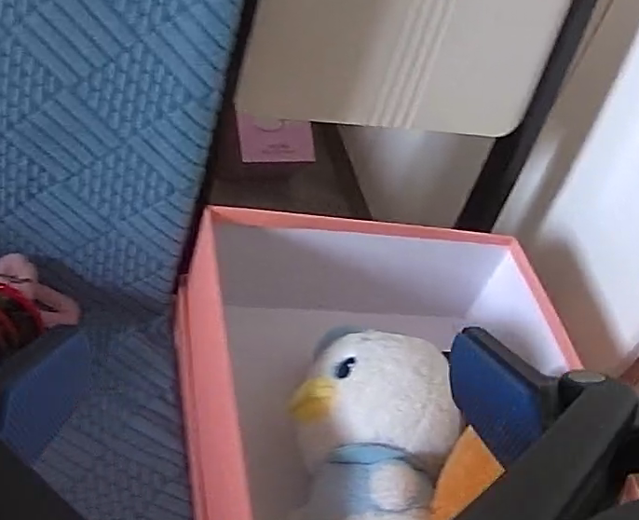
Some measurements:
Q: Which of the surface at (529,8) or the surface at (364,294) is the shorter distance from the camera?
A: surface at (529,8)
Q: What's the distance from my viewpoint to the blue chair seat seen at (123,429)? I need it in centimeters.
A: 54
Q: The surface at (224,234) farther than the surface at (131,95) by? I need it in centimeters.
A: 11
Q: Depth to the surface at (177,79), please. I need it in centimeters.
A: 48
